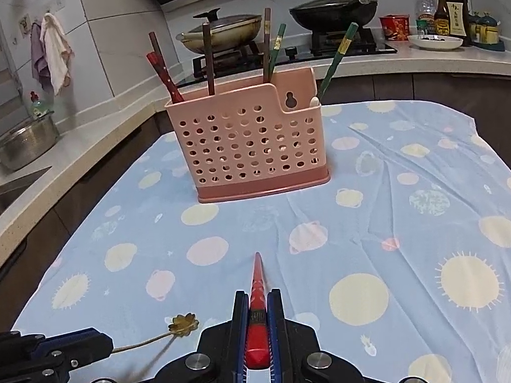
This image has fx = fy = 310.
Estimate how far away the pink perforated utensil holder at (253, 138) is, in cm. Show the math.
Physical span ≈ 18.1 cm
Edges: (182, 150), (322, 124)
Apparent span = √((322 - 182)² + (150 - 124)²) = 142 px
Distance = focal length × physical span / apparent span = 310 × 18.1 / 142 = 39.5 cm
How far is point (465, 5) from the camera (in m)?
0.72
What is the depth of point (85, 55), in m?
0.82
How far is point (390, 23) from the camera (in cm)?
96.1
